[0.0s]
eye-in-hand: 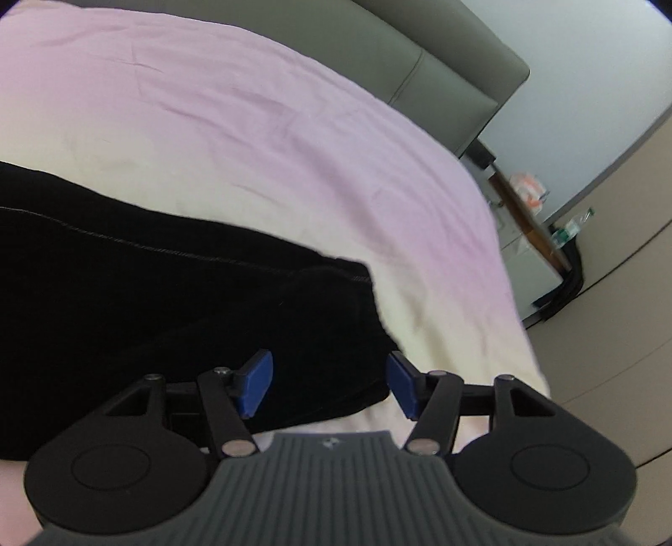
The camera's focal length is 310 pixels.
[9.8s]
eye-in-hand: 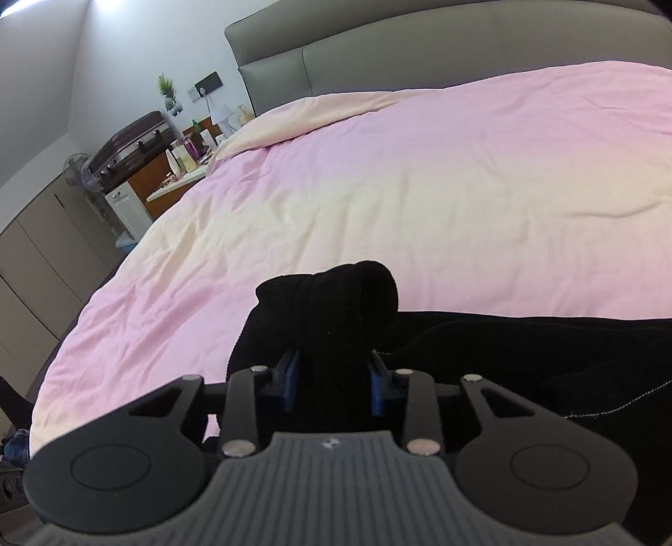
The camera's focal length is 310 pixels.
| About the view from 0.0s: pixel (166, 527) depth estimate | 0.033 m |
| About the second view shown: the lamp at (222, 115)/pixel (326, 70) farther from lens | The lamp at (222, 115) |
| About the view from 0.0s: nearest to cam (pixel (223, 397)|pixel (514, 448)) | Pixel (514, 448) |
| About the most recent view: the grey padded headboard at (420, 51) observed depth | 0.748 m |
